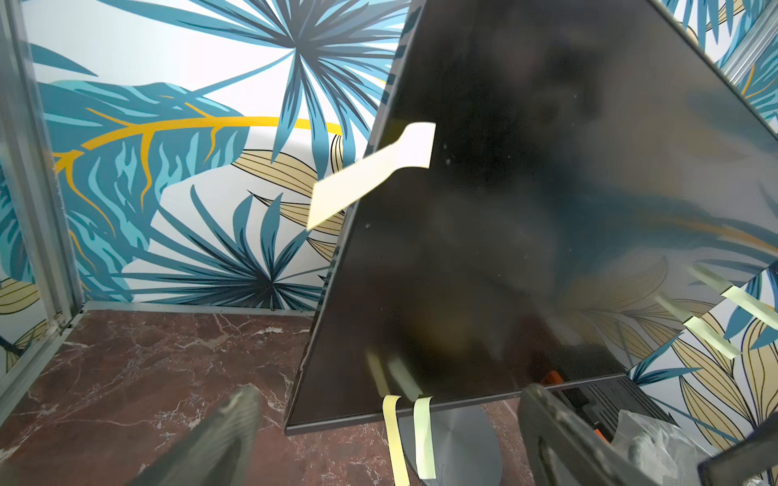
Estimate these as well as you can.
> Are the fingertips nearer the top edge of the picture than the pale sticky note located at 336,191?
no
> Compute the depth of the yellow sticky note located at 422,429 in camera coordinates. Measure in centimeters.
29.5 centimetres
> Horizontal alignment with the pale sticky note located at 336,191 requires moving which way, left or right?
left
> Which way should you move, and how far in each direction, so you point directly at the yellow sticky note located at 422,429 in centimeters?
right 3.7 centimetres, down 21.5 centimetres
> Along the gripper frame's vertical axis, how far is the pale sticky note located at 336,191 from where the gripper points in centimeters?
up 6.2 centimetres
